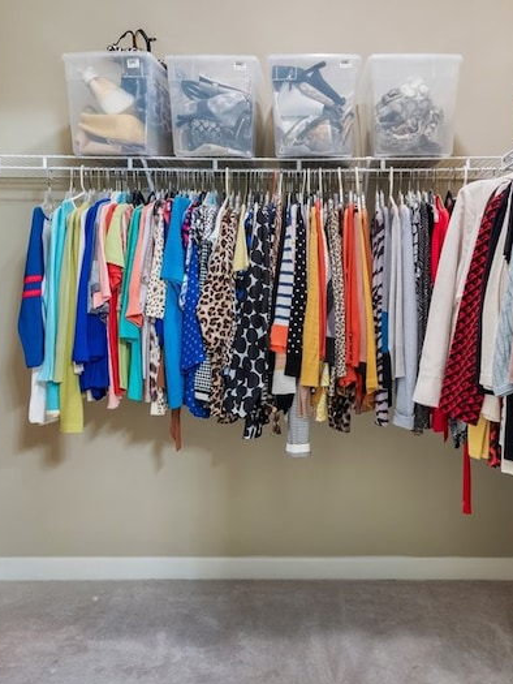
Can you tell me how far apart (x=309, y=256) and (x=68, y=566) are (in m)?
1.78

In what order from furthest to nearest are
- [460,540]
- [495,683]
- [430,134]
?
[460,540] → [430,134] → [495,683]

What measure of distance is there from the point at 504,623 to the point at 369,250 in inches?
59.7

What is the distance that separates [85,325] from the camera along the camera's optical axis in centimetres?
209

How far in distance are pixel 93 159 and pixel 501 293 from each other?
176 cm

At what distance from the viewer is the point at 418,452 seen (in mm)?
2395

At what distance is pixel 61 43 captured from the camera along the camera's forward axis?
2538 millimetres

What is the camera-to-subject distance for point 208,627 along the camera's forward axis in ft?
6.74

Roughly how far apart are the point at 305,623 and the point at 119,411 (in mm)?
1208

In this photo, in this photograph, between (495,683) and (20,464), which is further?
(20,464)

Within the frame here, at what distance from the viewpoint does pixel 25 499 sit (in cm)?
256

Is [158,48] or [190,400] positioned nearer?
[190,400]

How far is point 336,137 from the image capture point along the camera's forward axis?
79.4 inches

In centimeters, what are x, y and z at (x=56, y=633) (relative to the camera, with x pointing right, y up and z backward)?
(-74, -110, -208)

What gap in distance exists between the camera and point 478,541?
2.35 metres

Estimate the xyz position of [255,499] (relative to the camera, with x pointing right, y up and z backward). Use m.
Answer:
(0.00, -0.72, -2.46)

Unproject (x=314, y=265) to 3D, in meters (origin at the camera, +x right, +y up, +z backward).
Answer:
(0.21, 0.27, -1.92)

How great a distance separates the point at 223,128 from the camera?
2057mm

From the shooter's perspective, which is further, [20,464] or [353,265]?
[20,464]

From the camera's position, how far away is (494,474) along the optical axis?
7.74ft

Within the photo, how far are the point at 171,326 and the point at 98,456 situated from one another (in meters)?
0.89

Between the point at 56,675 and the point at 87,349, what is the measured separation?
3.61 feet

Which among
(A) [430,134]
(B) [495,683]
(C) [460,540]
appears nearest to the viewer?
(B) [495,683]
